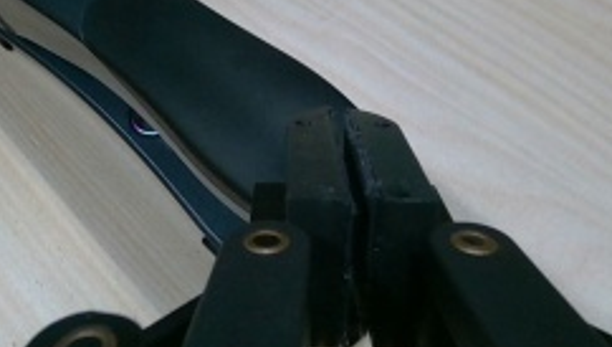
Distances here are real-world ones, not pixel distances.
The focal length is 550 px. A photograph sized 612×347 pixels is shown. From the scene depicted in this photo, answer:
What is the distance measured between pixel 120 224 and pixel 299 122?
124mm

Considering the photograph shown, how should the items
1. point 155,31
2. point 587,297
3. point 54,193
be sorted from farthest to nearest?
1. point 54,193
2. point 587,297
3. point 155,31

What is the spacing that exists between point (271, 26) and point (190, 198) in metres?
0.090

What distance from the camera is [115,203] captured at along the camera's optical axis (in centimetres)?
20.9

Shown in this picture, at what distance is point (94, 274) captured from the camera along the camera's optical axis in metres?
0.200

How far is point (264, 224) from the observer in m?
0.078

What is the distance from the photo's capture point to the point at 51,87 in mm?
229

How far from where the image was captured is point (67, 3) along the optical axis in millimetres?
159

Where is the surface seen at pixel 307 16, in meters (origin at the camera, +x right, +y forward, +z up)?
(0.001, 0.237, 0.069)

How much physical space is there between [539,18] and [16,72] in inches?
8.96

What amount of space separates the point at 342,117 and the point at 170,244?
0.374ft

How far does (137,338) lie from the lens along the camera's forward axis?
6.2 cm

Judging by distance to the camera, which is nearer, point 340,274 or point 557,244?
point 340,274

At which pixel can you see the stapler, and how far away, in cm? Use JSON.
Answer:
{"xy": [135, 34], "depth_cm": 15.6}

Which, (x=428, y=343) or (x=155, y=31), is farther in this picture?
(x=155, y=31)

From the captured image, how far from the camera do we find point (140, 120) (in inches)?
7.80

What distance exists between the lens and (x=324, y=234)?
81 mm

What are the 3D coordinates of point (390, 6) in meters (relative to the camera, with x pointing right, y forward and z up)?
(0.037, 0.237, 0.073)
